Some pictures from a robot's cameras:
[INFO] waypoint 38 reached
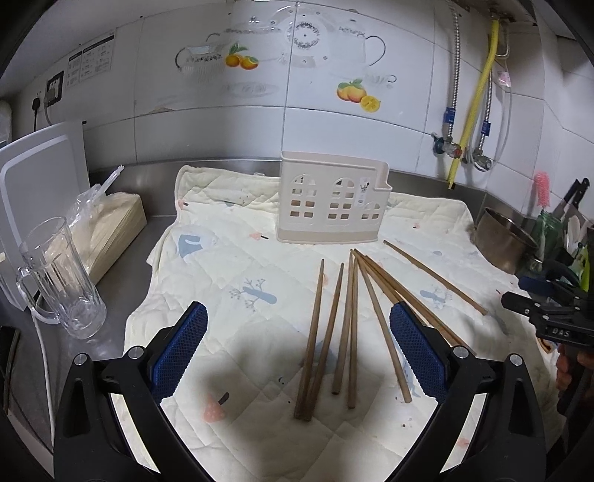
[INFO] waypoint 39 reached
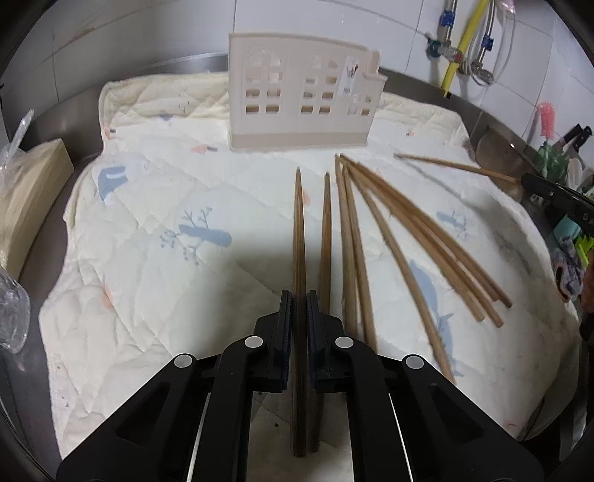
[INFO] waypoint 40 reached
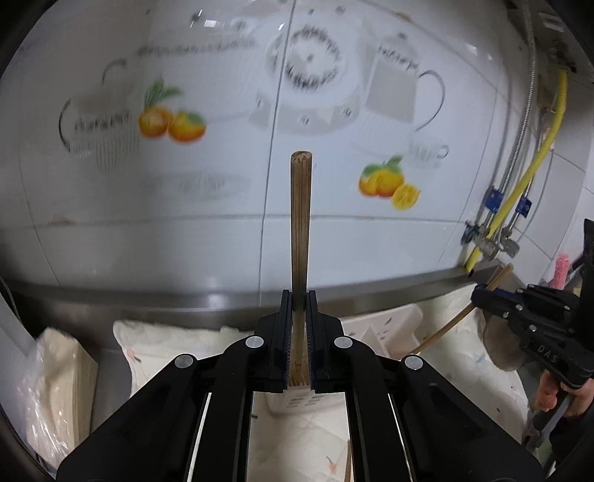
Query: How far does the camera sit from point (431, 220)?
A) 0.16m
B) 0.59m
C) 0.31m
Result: C)
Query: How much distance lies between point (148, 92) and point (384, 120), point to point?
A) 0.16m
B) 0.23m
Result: B)
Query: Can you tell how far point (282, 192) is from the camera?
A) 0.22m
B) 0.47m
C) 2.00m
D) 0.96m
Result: A)
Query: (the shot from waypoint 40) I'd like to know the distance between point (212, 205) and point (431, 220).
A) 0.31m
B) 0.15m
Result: A)
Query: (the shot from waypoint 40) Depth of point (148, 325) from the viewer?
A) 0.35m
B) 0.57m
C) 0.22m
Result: C)
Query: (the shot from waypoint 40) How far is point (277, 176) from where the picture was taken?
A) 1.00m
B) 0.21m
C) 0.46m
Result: B)
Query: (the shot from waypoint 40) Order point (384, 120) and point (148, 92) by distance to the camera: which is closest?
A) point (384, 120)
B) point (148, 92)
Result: B)
